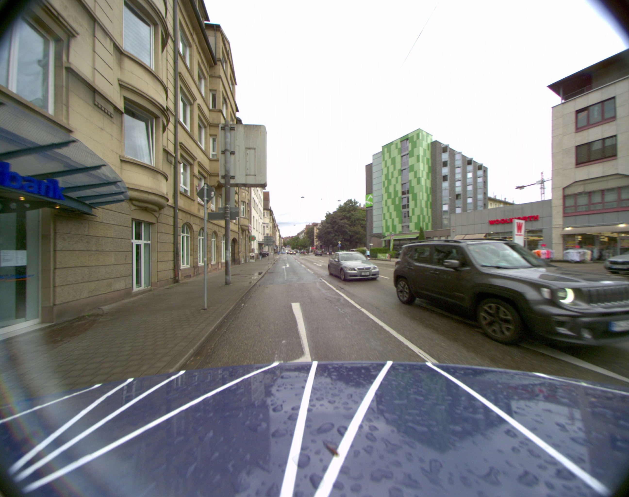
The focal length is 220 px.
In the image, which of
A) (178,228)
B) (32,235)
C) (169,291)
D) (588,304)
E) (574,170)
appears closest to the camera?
(588,304)

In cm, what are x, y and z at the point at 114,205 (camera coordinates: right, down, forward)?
(-511, -115, 561)

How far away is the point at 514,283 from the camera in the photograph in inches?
141

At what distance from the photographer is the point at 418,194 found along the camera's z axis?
38580 mm

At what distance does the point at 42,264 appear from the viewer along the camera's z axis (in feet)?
15.2

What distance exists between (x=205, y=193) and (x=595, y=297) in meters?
7.27

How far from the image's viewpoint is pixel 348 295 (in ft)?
27.2

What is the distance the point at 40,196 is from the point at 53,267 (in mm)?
2266

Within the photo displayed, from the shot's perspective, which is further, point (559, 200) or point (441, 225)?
point (441, 225)

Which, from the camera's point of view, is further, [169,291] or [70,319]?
[169,291]

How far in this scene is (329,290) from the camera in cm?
941

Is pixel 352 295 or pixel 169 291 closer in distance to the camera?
pixel 352 295

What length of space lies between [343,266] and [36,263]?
9.52m

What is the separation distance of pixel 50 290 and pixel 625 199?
3215 cm

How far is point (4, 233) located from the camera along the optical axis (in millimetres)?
4579

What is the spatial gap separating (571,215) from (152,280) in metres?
30.6

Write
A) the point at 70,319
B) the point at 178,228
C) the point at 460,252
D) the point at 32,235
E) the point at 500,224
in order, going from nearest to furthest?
the point at 460,252 → the point at 32,235 → the point at 70,319 → the point at 178,228 → the point at 500,224

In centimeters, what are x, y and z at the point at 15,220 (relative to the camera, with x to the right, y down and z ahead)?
(-517, -53, 381)

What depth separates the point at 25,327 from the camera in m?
4.63

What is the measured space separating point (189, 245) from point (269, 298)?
6.87 m

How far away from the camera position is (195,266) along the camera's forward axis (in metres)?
12.2

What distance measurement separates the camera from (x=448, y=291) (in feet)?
14.2

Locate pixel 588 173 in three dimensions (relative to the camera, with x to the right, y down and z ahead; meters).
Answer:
(22.49, -6.41, 18.24)
